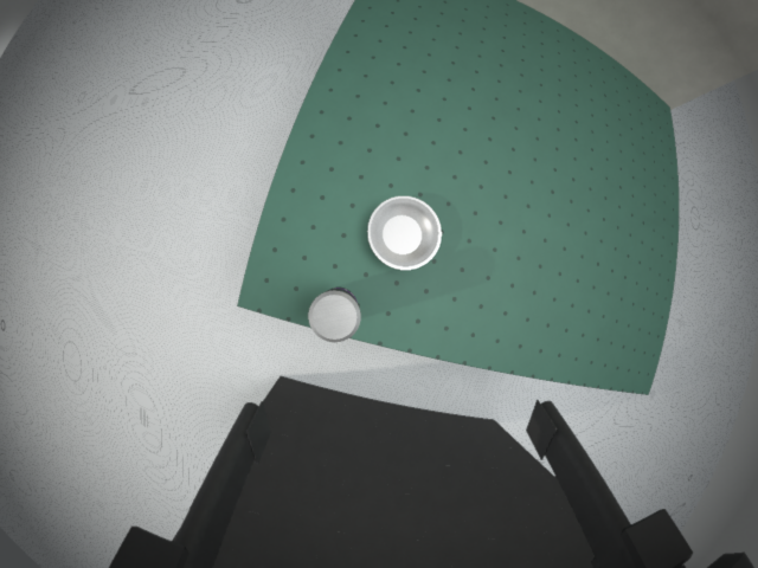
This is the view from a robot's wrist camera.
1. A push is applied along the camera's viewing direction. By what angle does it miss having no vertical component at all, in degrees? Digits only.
84
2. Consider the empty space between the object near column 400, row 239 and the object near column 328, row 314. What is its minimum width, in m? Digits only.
0.06
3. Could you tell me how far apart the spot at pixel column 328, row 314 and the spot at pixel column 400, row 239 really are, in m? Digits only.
0.19
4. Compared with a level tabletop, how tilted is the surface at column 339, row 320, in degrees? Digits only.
0
